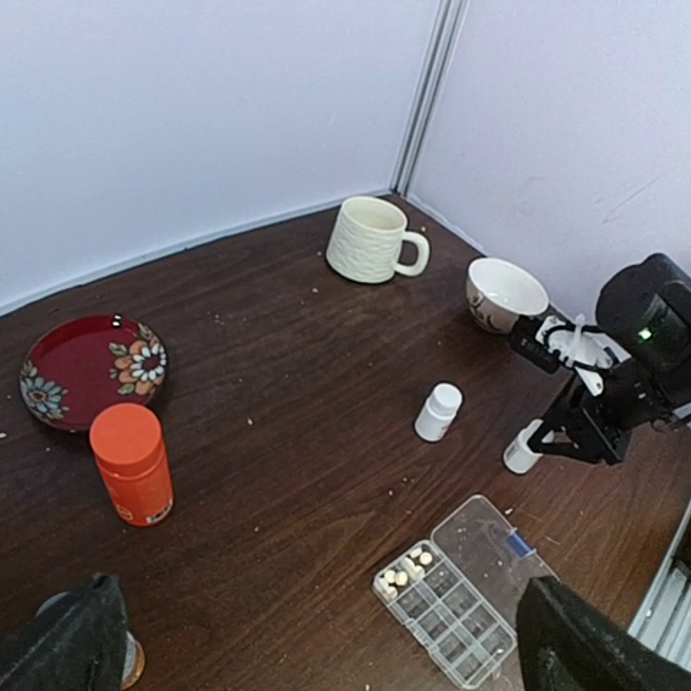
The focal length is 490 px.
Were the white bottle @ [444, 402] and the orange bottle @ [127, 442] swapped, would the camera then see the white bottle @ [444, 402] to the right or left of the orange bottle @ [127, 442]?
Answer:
Left.
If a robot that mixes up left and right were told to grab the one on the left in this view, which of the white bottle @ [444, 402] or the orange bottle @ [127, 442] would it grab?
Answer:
The white bottle.
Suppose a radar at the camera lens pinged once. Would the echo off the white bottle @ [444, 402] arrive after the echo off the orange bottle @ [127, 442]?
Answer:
Yes.
